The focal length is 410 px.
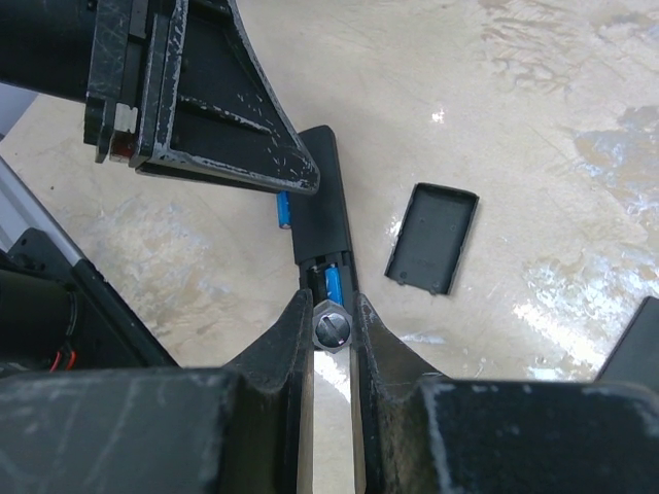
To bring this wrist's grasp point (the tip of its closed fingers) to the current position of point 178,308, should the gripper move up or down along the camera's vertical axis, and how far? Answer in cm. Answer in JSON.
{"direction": "down", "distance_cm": 2.2}

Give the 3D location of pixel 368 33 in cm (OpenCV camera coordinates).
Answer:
(2.3, -16.8, 30.8)

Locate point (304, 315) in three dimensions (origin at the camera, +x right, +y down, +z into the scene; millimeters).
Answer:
(-10, 18, 116)

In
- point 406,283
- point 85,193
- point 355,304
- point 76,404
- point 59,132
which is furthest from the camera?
point 59,132

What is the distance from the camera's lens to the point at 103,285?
32.1 cm

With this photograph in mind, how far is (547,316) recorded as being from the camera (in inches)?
8.41

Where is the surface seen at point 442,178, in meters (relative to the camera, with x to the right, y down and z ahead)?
(0.066, -0.047, 0.255)

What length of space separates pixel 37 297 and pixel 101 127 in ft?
0.664

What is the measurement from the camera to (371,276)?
252 millimetres

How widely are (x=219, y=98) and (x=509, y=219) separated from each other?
169 mm

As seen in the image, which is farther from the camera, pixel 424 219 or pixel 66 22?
pixel 424 219

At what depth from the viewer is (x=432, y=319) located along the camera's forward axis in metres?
0.233

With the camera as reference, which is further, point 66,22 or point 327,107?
point 327,107

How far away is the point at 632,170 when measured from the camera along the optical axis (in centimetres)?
22.0

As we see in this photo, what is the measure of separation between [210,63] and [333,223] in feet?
0.396

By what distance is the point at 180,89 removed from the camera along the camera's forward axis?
0.157 m

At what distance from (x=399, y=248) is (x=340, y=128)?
0.104m

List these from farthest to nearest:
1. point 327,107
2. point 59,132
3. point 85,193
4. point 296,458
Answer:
1. point 59,132
2. point 85,193
3. point 327,107
4. point 296,458

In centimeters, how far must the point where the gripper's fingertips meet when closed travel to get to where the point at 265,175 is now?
7.0

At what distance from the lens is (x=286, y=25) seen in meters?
0.339

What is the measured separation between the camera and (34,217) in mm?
376

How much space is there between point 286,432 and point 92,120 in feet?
0.444

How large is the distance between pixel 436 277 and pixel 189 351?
0.574ft

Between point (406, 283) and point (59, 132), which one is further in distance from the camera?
point (59, 132)

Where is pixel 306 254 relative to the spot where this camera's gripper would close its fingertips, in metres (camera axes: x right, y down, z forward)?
(-0.018, -0.017, 0.108)

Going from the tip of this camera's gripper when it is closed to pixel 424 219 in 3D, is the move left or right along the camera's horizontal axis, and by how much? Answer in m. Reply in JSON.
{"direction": "right", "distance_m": 0.054}

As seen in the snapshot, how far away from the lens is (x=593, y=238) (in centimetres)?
21.7
